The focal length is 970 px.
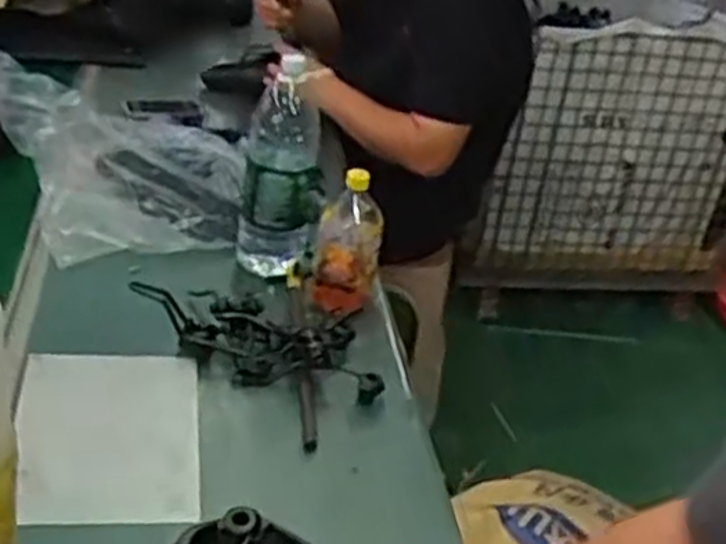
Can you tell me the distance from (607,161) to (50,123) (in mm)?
1512

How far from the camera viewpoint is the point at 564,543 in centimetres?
139.6

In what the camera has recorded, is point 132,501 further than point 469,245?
No

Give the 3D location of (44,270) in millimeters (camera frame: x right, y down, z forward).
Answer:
(-458, -2, 1392)

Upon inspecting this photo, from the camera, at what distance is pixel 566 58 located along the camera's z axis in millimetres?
2351

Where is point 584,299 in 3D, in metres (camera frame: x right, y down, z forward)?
(0.615, 0.077, 2.730)

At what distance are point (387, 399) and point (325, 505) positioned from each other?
16.4 centimetres

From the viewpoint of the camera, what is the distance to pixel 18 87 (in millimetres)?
1504

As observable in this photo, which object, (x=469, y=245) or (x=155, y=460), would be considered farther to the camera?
(x=469, y=245)

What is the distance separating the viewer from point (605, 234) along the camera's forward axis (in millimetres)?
2627

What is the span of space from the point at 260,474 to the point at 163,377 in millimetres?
194

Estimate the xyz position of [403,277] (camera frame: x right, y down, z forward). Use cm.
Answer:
(8.3, 1.2, 203.3)

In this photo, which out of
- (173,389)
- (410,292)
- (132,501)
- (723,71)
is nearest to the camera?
(132,501)

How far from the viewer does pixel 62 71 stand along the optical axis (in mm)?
2155

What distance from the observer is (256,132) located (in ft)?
4.511

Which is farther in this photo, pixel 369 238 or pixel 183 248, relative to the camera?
pixel 183 248

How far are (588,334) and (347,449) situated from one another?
1.689 meters

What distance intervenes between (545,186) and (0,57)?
144.4 cm

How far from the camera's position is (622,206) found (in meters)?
2.598

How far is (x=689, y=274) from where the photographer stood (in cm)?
272.8

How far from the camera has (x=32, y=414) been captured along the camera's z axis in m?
1.090

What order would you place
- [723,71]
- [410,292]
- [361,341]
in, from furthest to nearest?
[723,71]
[410,292]
[361,341]

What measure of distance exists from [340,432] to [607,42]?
59.32 inches
